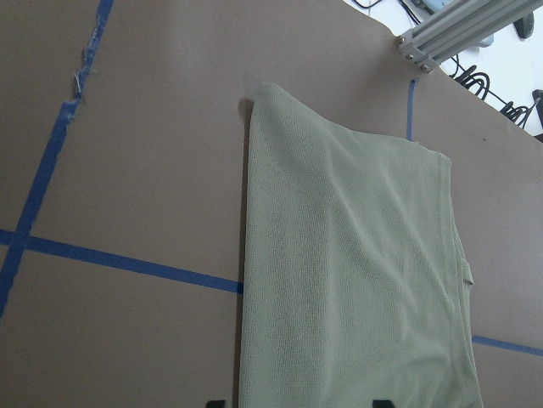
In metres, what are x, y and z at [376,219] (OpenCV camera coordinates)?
(0.124, 0.016, 0.470)

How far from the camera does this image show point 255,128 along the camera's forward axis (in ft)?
1.318

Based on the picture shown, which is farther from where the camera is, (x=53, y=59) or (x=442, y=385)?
(x=442, y=385)

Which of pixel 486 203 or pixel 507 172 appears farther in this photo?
pixel 507 172

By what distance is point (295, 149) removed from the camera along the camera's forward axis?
1.388 ft

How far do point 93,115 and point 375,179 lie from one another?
32.1 centimetres

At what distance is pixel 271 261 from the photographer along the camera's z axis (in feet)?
1.235

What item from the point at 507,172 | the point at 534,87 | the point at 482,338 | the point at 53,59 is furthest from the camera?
the point at 534,87

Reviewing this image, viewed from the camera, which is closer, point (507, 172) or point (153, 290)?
point (153, 290)

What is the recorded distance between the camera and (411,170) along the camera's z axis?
1.725ft

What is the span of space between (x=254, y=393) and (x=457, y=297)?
314 millimetres

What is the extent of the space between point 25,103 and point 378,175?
0.375 metres

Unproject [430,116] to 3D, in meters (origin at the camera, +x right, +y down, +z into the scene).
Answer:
(0.235, -0.133, 0.584)

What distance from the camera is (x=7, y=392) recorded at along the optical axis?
0.830ft

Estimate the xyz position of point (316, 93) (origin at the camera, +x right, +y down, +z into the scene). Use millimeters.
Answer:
(53, -132, 465)

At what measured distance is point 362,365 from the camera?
0.410 m

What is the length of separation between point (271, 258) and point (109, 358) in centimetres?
16.0

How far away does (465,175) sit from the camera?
600mm

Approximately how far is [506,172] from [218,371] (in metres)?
0.597

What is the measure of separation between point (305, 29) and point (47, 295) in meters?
0.394

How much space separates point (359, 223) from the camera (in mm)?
452

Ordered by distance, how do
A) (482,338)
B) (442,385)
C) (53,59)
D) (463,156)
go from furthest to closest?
1. (463,156)
2. (482,338)
3. (442,385)
4. (53,59)

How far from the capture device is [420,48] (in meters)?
0.557
